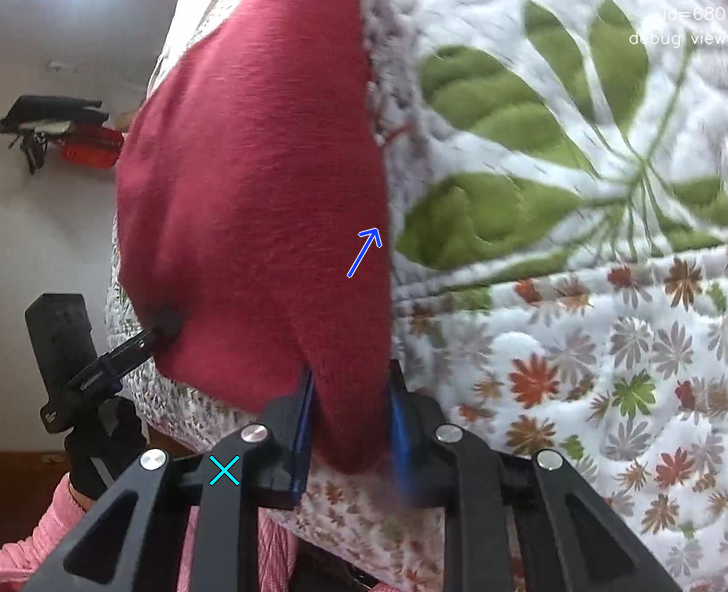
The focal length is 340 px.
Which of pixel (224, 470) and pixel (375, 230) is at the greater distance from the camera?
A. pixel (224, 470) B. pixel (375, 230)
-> B
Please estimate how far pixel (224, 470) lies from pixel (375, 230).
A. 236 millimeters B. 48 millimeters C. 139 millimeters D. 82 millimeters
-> D
